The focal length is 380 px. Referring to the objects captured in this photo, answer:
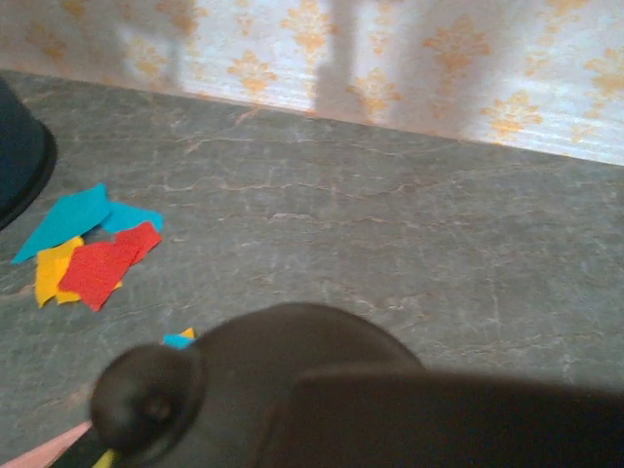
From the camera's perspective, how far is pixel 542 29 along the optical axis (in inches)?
12.67

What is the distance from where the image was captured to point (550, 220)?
354 millimetres

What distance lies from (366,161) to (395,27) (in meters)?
0.13

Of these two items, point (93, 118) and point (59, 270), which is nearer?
point (59, 270)

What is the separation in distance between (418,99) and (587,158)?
189 millimetres

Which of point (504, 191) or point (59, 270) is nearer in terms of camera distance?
point (59, 270)

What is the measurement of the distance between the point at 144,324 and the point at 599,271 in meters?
0.38

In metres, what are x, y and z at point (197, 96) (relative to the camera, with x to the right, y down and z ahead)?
(-0.148, -0.168, 0.474)

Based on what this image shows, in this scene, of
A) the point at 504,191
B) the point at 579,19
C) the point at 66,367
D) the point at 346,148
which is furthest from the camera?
the point at 346,148

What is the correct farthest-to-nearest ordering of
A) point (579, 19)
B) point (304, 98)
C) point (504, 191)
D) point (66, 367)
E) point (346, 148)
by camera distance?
point (304, 98) > point (346, 148) > point (504, 191) > point (579, 19) > point (66, 367)

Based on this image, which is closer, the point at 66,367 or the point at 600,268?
the point at 66,367

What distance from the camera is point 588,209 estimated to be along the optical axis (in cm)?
36.2

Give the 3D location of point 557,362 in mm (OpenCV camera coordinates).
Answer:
(177, 97, 278)

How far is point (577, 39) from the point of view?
320mm

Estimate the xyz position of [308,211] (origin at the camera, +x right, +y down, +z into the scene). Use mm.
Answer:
(-7, -19, 364)

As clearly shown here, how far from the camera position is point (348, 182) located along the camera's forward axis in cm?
38.5

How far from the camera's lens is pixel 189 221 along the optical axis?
1.172 feet

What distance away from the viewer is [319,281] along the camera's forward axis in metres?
0.32

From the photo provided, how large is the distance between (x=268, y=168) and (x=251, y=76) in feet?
0.40

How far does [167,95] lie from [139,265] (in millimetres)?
250

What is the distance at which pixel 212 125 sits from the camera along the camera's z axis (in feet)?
1.44

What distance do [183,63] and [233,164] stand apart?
15.5cm

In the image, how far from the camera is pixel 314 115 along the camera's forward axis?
449 mm
